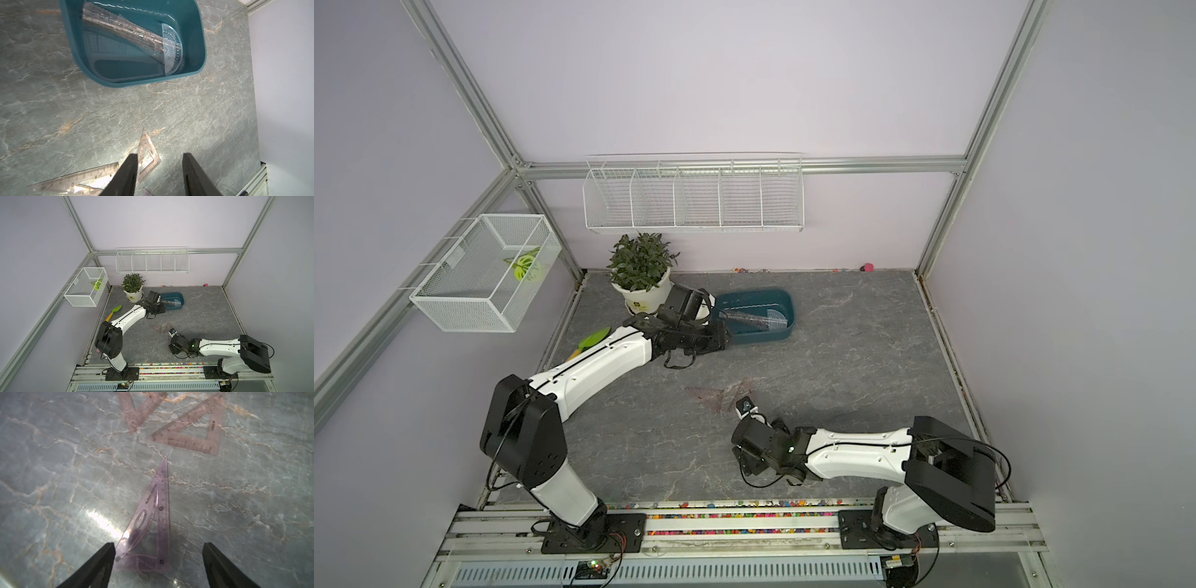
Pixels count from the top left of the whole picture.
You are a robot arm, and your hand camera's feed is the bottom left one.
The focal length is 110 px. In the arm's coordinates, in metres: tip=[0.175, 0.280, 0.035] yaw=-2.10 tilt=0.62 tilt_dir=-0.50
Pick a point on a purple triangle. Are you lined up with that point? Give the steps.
Purple triangle: at (163, 501)
Where the gripper would land if lowered straight down: (158, 541)
Offset right in the image ~ 0.005 m
Offset up in the image ~ 0.040 m
Image right, in the arm's axes = (cos(yaw), sin(yaw)) = (cos(-2.10), sin(-2.10)) = (-0.505, -0.863)
Image up, in the arm's axes = (-sin(yaw), cos(yaw)) = (0.863, -0.505)
Move = offset right * image right + offset up * image up = 0.005 * (-0.505, -0.863) + 0.040 * (0.863, -0.505) = (0.032, -0.025) m
Target = tip + move = (0.175, 0.280) + (0.032, -0.025) = (0.207, 0.255) m
Distance to move = sqrt(0.032**2 + (-0.025)**2) = 0.041 m
Lined up (within 0.02 m)? 0.041 >= 0.02, so no
